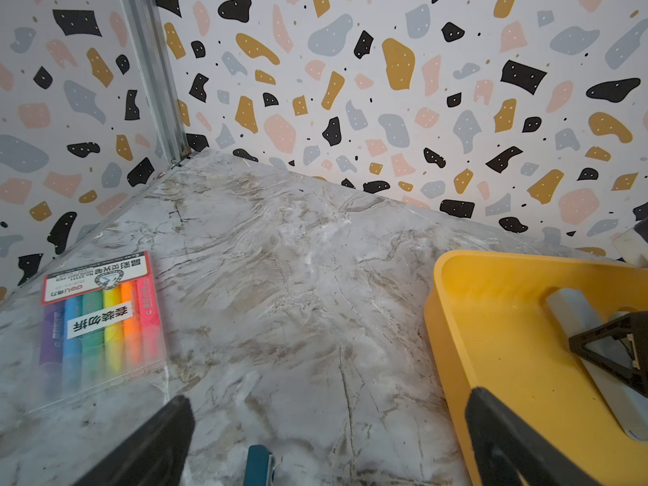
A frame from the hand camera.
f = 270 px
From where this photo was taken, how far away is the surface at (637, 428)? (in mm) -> 234
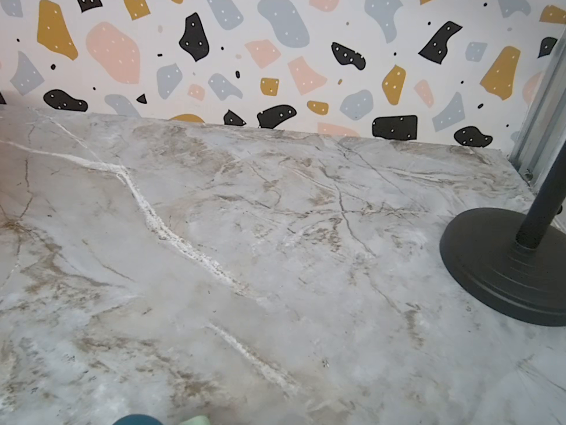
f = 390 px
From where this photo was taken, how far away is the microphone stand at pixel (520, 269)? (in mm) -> 271
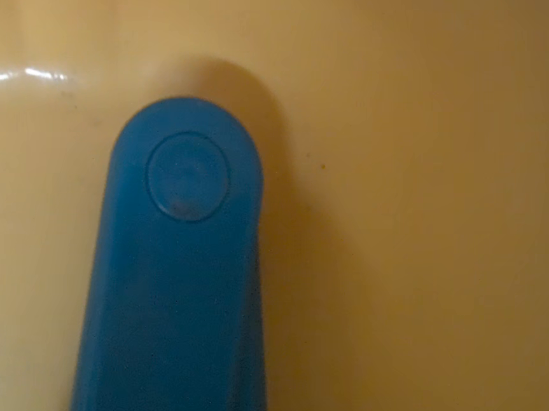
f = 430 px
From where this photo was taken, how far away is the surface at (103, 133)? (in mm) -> 98
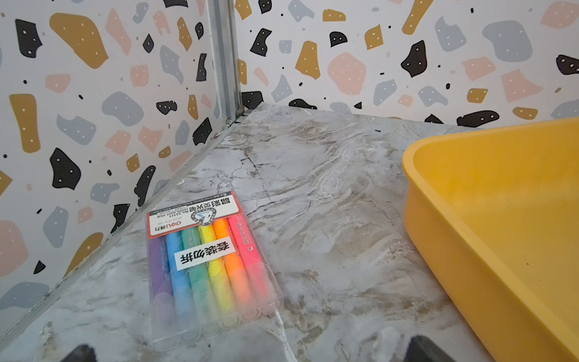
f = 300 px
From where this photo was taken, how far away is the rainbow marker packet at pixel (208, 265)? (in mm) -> 240
